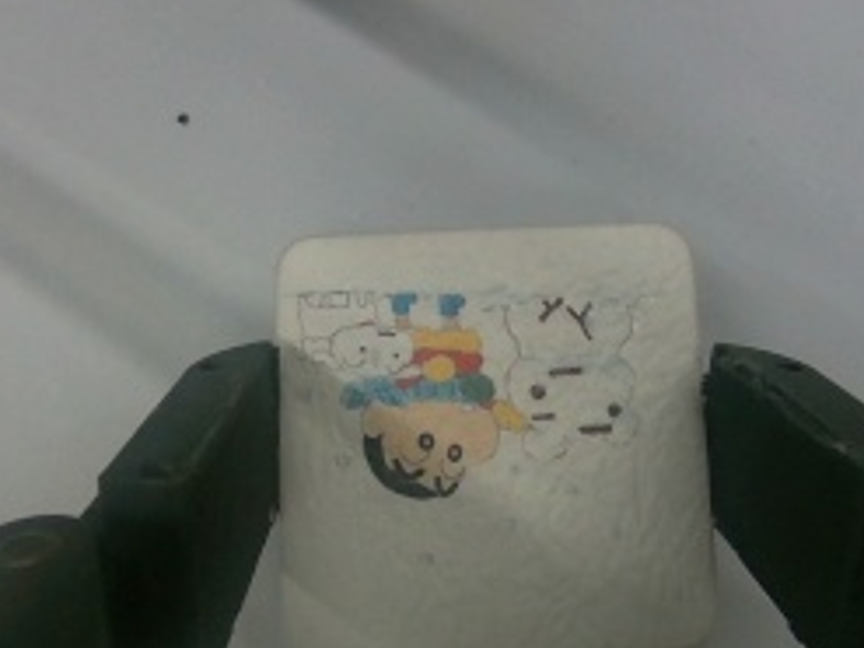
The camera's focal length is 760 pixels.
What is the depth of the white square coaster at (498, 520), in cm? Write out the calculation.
True span ≈ 4.8 cm
Edge pixels: (282, 452), (701, 437)
Span in the image = sqrt((701 - 282)^2 + (452 - 437)^2) = 419 px
Distance from the camera = focal length * true span / span in the image = 760 * 4.8 / 419 = 8.7 cm
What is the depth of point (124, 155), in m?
0.134
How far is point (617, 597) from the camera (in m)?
0.084
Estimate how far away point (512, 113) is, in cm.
13.2
